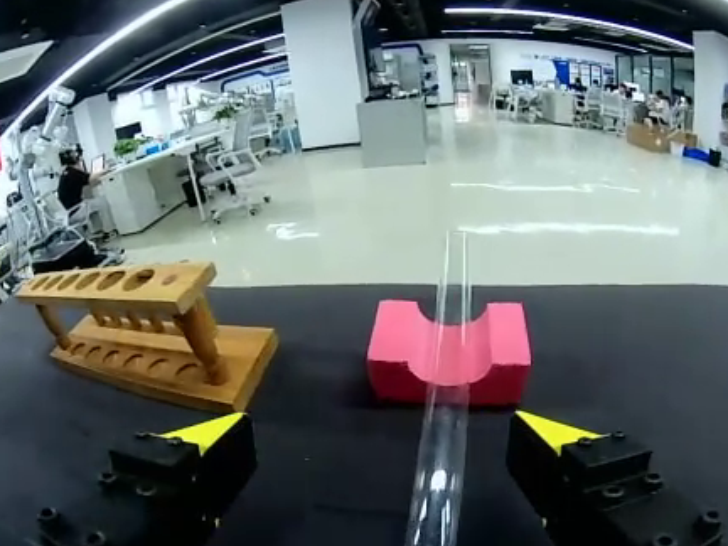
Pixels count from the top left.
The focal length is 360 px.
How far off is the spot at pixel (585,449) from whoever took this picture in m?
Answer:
About 0.06m
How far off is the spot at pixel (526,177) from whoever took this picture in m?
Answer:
About 3.00m
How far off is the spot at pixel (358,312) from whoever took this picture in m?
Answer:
About 0.26m
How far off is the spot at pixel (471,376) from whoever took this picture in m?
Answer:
About 0.17m
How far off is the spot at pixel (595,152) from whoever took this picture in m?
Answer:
About 3.69m
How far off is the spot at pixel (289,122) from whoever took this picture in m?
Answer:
About 5.00m
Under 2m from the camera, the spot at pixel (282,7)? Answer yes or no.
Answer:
No
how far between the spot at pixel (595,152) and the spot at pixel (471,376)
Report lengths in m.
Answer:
About 4.84m
